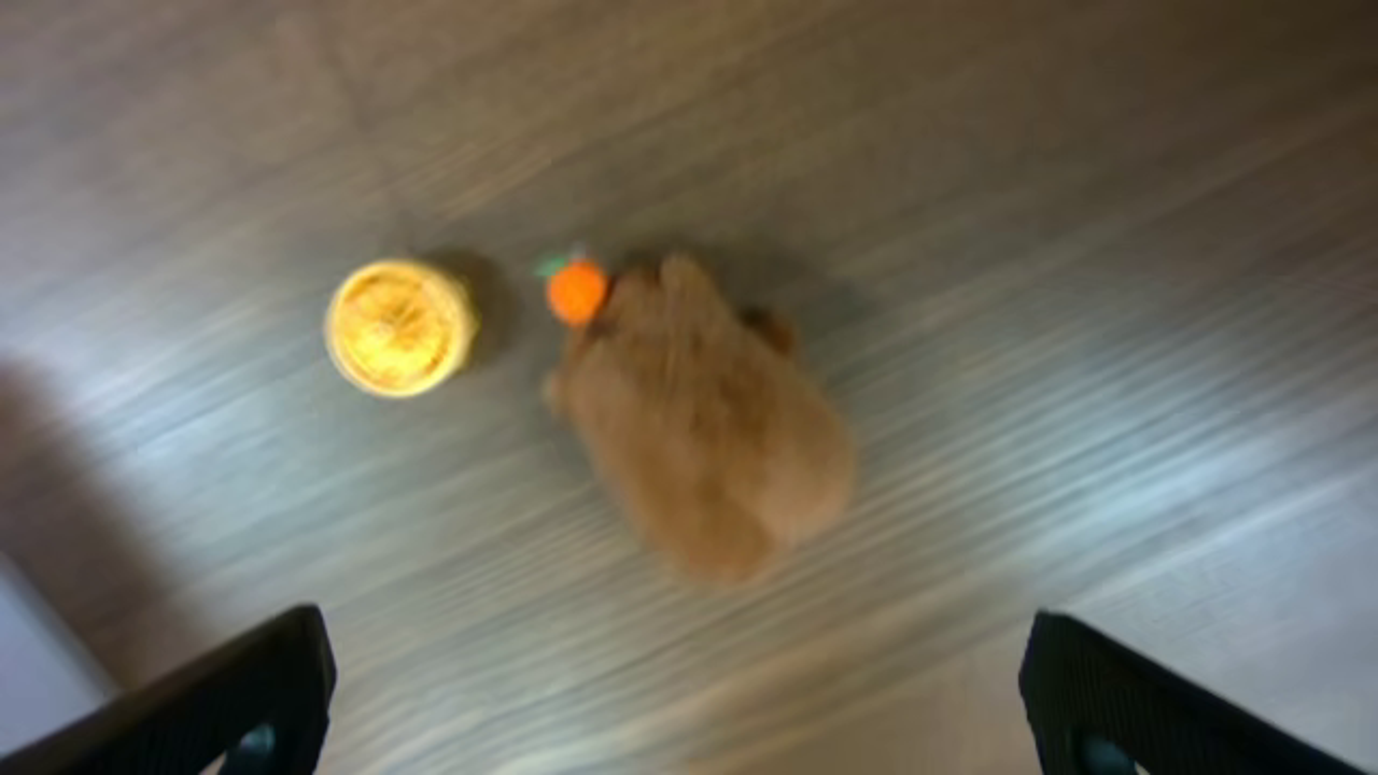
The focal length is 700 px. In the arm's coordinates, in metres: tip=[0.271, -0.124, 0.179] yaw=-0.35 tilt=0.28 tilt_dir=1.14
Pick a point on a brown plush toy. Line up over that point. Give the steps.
Brown plush toy: at (711, 429)
Spot straight below the gripper: (675, 441)
Gap right in the image ≈ 0.012 m
Gap up in the image ≈ 0.003 m
Image right, in the arm's axes = (cos(yaw), sin(yaw)) = (cos(-0.35), sin(-0.35)) = (0.939, -0.343)
Image up, in the arm's axes = (-sin(yaw), cos(yaw)) = (0.343, 0.939)
Move = gap right · image right + gap up · image up = 0.012 · (0.939, -0.343) + 0.003 · (0.343, 0.939) = (0.012, -0.001) m
Goal = tip + move = (0.271, -0.124) + (0.012, -0.001) = (0.283, -0.125) m
Distance to move = √(0.012² + (-0.001)²) = 0.012 m
Lined up to begin with (within 0.02 m)? 0.012 < 0.02, so yes
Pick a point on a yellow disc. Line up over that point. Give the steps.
Yellow disc: at (399, 319)
Spot straight below the gripper: (675, 441)
Gap right in the image ≈ -0.104 m
Gap up in the image ≈ 0.032 m
Image right, in the arm's axes = (cos(yaw), sin(yaw)) = (cos(-0.35), sin(-0.35)) = (0.939, -0.343)
Image up, in the arm's axes = (-sin(yaw), cos(yaw)) = (0.343, 0.939)
Move = gap right · image right + gap up · image up = -0.104 · (0.939, -0.343) + 0.032 · (0.343, 0.939) = (-0.087, 0.066) m
Goal = tip + move = (0.271, -0.124) + (-0.087, 0.066) = (0.184, -0.058) m
Distance to move = √((-0.087)² + 0.066²) = 0.109 m
Lined up to begin with (within 0.02 m)? 0.109 ≥ 0.02, so no
